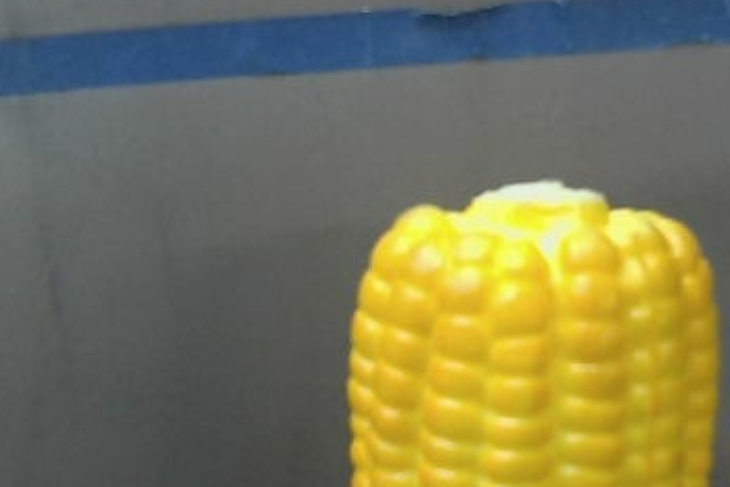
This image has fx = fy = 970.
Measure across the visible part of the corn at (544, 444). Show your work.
Physical size ≈ 4.7 cm
Edge pixels: (352, 444), (710, 444)
Apparent size = 710 - 352 = 358 px
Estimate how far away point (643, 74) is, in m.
0.177
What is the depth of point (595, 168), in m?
0.178
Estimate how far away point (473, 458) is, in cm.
11.8
